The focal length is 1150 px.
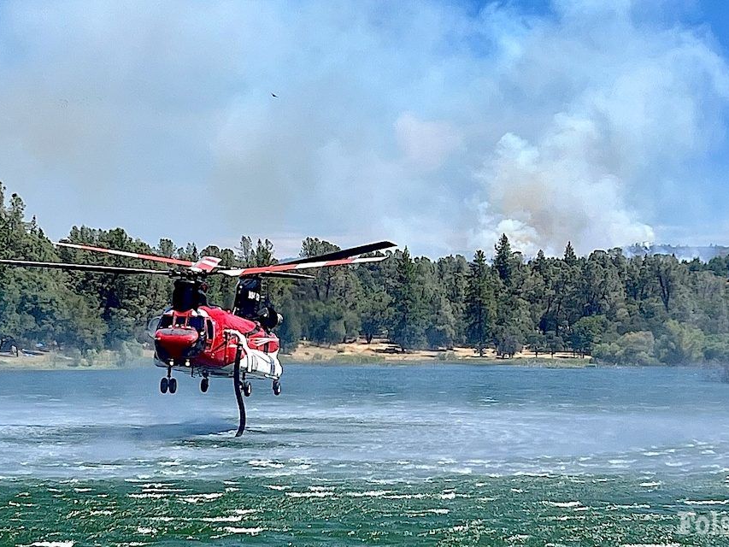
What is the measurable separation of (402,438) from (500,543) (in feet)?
109

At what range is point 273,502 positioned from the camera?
45361 millimetres

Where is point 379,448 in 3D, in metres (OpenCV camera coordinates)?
(0.82, 9.88, 65.14)

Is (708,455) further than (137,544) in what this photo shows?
Yes

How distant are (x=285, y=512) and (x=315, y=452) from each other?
61.8 feet

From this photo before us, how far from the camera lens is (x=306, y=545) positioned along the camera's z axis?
37540mm

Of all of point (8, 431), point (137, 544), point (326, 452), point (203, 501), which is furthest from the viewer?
point (8, 431)

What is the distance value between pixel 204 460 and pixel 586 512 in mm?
22189

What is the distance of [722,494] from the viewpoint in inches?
1891

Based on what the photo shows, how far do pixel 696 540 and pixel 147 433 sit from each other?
138 feet

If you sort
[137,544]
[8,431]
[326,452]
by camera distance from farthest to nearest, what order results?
[8,431] > [326,452] > [137,544]

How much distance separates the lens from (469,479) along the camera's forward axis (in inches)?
2054

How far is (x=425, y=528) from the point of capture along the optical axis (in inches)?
1593

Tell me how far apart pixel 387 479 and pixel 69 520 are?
15826mm

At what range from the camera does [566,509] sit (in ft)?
145

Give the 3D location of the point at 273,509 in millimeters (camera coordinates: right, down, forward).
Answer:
(-3480, 8989, 43800)

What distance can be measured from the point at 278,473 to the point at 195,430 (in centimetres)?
2432

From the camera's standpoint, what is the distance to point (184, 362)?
4400 centimetres

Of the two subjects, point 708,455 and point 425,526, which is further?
point 708,455

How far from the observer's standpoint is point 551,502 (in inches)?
1800

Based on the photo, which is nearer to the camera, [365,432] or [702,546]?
[702,546]

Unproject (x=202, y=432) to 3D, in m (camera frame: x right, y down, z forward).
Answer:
(-10.56, 10.36, 75.17)

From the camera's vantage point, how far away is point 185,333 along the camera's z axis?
4304 centimetres
